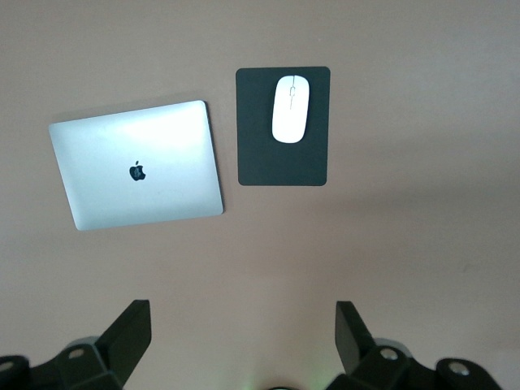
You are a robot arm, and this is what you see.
Question: Any idea how wide the white oval mouse at (290, 109) is, in cm? Answer in JSON.
Answer: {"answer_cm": 5.9}

Question: how far away is the white oval mouse at (290, 109) from the shut silver laptop at (138, 162)
(Unit: cm) Answer in JSON.
Answer: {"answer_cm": 29.7}

Question: Need to know how long the white oval mouse at (290, 109) is before moving on. (Unit: cm) Answer in JSON.
Answer: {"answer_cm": 11.1}

Question: Work out how far the shut silver laptop at (138, 162) is from the camera's viewpoint. (Unit: cm) Answer in JSON.
Answer: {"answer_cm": 58.8}

